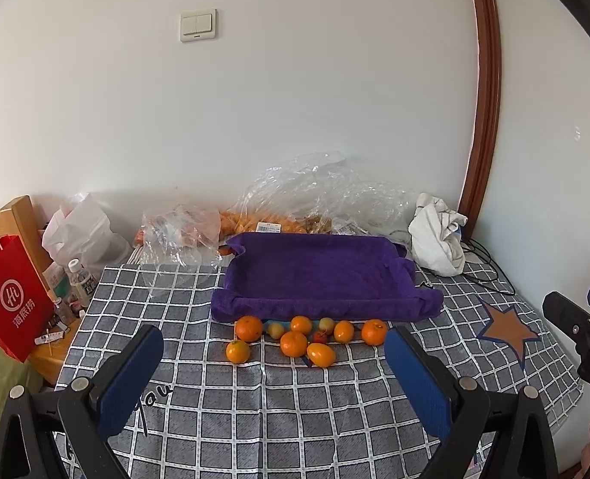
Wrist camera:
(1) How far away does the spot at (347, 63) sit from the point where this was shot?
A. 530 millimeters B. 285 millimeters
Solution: A.
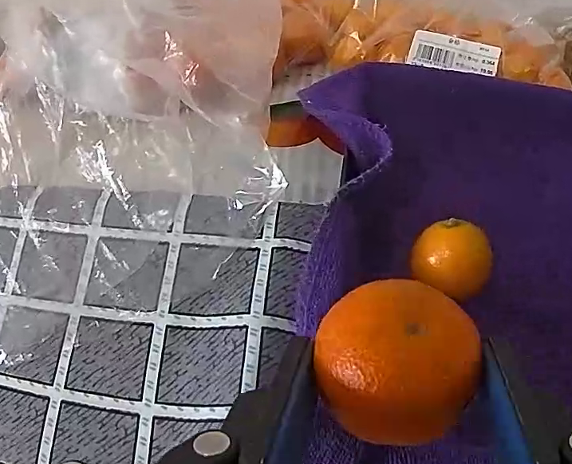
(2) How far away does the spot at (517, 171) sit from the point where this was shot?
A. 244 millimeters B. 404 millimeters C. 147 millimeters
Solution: A.
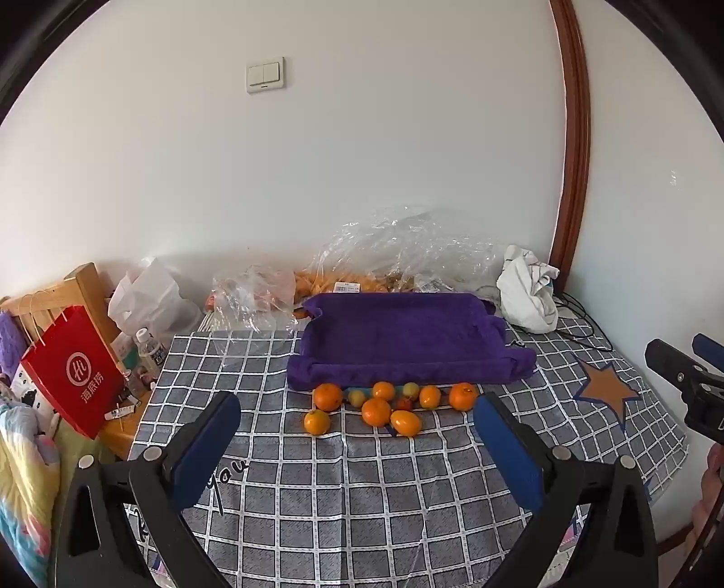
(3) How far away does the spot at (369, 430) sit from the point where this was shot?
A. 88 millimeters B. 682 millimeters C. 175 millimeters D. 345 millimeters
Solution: D.
